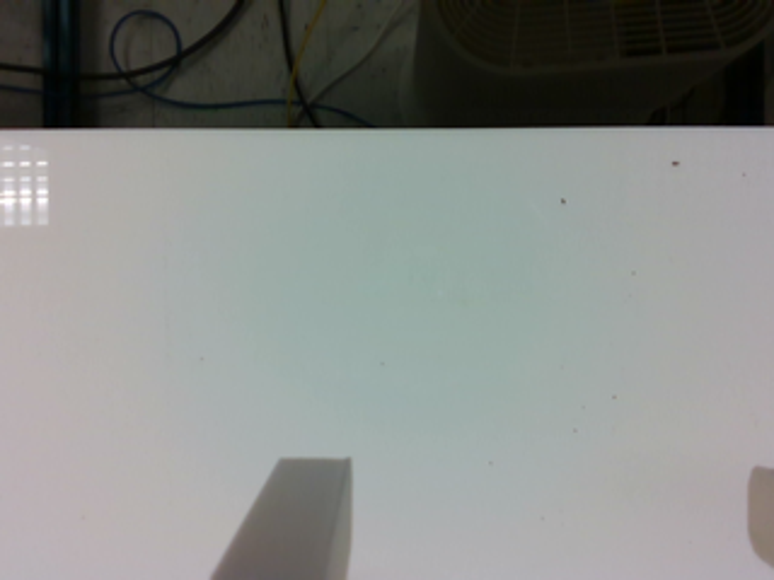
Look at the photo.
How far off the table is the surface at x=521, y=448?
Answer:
Roughly 0.0 cm
